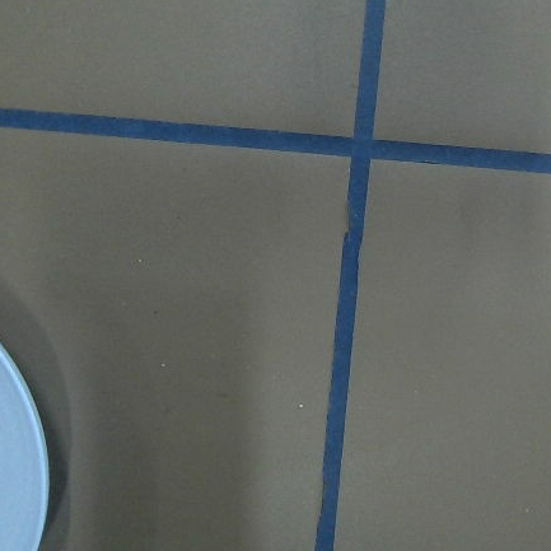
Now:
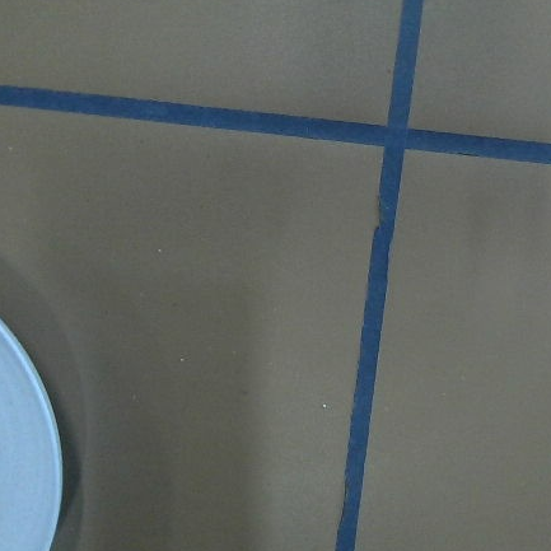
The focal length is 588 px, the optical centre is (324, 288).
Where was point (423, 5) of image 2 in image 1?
[384, 23]
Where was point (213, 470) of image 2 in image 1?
[195, 471]
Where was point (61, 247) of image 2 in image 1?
[45, 260]
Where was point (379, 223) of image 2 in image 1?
[349, 229]
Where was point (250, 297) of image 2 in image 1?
[227, 303]
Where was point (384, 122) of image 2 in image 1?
[351, 134]
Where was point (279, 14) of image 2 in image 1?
[248, 35]
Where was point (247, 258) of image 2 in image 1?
[223, 266]
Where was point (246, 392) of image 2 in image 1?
[225, 395]
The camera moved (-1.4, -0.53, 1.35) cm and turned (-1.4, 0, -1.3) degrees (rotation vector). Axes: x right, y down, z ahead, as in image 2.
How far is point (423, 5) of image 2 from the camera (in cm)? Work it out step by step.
Match in image 1: (384, 23)
Lens distortion: small
Without the rotation = (384, 23) rotated by (1.4, 0, 1.3) degrees = (391, 7)
Disparity in x = 391 - 423 = -32 px
Pixels from centre = 391 - 324 = 67 px
Depth = (focal length * move right - pixels from centre * move ahead) / disparity = (588 * (-1.4) - 67 * 1.35) / (-32) = (-823.2 - 90.45) / (-32) = -913.65 / (-32) = 28.6 cm
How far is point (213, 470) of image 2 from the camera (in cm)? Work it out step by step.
Match in image 1: (195, 471)
Lens distortion: small
Without the rotation = (195, 471) rotated by (1.4, 0, 1.3) degrees = (192, 452)
Disparity in x = 192 - 213 = -21 px
Pixels from centre = 192 - 324 = -132 px
Depth = (focal length * move right - pixels from centre * move ahead) / disparity = (588 * (-1.4) - (-132) * 1.35) / (-21) = (-823.2 - (-178.2)) / (-21) = -645 / (-21) = 30.7 cm
